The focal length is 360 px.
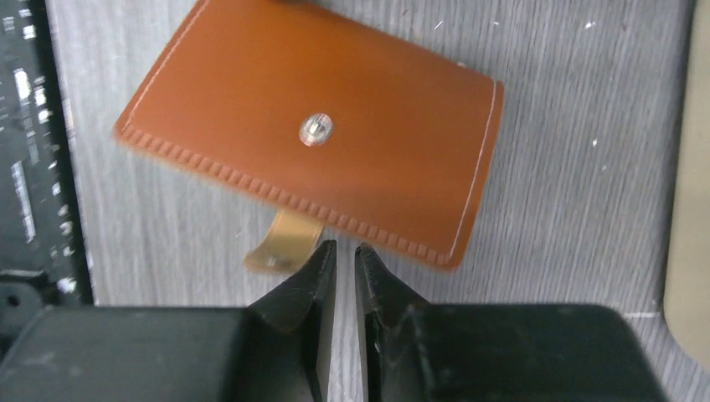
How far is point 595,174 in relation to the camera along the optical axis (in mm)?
150

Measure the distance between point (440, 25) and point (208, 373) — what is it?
14.4 cm

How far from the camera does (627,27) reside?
0.440ft

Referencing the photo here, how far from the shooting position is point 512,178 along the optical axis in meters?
0.153

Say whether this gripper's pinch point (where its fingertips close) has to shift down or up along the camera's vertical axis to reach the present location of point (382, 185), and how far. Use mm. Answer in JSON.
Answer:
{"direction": "up", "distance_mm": 24}

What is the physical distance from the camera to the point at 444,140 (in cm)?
11.0

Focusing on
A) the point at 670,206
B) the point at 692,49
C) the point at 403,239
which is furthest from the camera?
the point at 670,206

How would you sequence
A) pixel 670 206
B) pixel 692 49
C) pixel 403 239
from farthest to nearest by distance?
1. pixel 670 206
2. pixel 692 49
3. pixel 403 239

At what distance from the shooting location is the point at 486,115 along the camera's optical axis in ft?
0.381

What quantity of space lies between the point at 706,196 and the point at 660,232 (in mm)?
32

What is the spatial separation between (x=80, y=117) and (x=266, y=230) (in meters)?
0.096

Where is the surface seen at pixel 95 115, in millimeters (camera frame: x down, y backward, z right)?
(-39, -158, -112)

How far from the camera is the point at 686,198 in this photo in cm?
13.5

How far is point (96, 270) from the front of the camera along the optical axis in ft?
0.587

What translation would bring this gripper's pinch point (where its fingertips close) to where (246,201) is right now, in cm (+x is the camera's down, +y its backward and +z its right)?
(-2.0, -1.4, -4.4)

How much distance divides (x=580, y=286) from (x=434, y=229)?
10.6 centimetres

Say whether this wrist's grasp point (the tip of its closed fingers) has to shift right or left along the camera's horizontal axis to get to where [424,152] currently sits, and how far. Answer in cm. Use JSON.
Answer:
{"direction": "right", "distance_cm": 2.5}

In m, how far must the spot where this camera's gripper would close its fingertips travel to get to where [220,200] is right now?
0.061

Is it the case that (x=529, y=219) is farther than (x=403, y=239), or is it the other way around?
(x=529, y=219)

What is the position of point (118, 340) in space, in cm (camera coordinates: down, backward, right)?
(1.2, -3.2, -2.1)

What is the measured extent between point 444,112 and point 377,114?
0.85 inches

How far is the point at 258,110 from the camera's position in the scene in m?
0.106

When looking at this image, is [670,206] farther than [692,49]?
Yes

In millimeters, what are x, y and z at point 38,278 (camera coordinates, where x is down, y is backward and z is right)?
(37, -181, -158)

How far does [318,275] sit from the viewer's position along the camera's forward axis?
10.4 centimetres

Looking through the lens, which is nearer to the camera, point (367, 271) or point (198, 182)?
point (367, 271)

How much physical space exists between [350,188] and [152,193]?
111 mm
